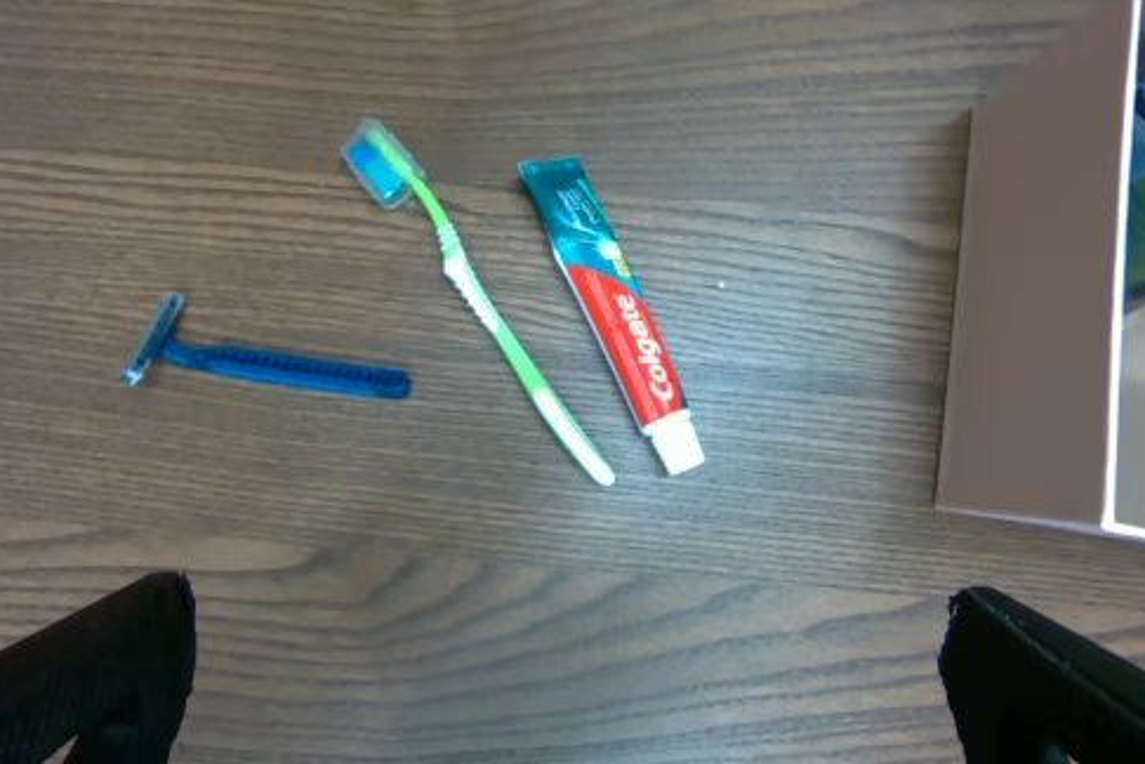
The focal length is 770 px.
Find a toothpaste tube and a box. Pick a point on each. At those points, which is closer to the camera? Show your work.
Toothpaste tube: at (590, 258), depth: about 31.9 cm
Box: at (1077, 399), depth: about 23.5 cm
Comparison: 23.5 < 31.9
Closer: box
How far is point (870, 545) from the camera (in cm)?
31.8
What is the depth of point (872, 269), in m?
0.337
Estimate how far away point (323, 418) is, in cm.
32.2
